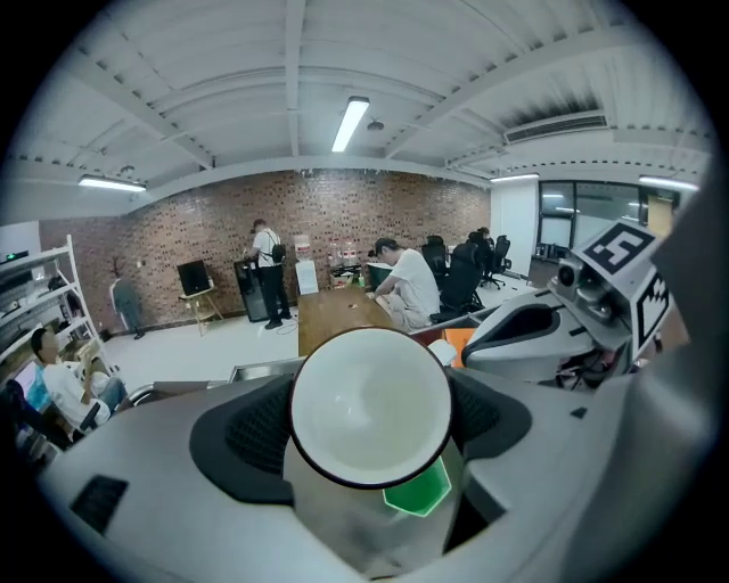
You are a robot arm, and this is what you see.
Which is further into the scene, the spot at (x=229, y=305) or the spot at (x=453, y=197)?
the spot at (x=453, y=197)
Which is further into the scene, the spot at (x=398, y=272) or the spot at (x=224, y=288)?
the spot at (x=224, y=288)
Which is further into the scene, the spot at (x=376, y=165) or the spot at (x=416, y=298)?
the spot at (x=376, y=165)
i need the depth for the spot at (x=304, y=215)
around 2.75m
How far would I have to move to get from the spot at (x=416, y=298) to the spot at (x=224, y=288) in a straight line?
around 3.18m
